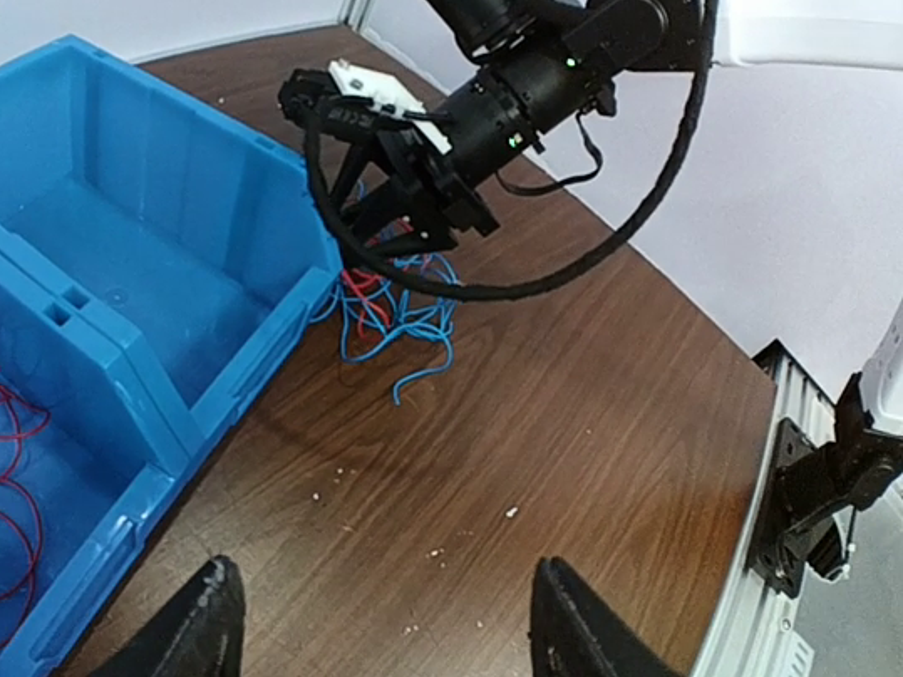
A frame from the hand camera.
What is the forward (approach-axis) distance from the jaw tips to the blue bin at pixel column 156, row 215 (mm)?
290 millimeters.
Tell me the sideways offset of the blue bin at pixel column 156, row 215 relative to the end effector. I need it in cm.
Left 15.8 centimeters.
